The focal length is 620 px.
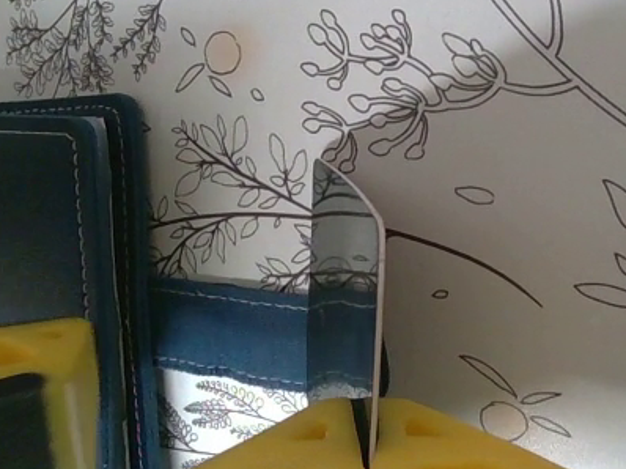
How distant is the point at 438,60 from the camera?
0.340 feet

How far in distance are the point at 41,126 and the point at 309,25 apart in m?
0.06

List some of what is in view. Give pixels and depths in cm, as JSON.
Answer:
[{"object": "pale credit card", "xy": [346, 276], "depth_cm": 11.6}, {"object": "worktop", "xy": [559, 55], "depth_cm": 9.4}]

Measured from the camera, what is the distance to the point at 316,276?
123 millimetres

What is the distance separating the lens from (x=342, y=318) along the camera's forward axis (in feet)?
0.38

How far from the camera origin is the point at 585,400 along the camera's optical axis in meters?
0.10

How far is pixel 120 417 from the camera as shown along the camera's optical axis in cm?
14.0

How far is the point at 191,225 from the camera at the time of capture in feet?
0.45

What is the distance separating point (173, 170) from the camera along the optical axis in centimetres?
13.8

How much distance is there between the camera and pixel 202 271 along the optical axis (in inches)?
5.48

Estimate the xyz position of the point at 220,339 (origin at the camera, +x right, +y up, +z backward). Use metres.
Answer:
(-0.020, -0.023, -0.139)

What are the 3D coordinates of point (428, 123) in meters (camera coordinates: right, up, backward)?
(0.021, 0.020, -0.107)

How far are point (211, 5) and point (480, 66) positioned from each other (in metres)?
0.06

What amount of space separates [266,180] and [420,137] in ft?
0.11

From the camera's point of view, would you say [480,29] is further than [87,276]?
No
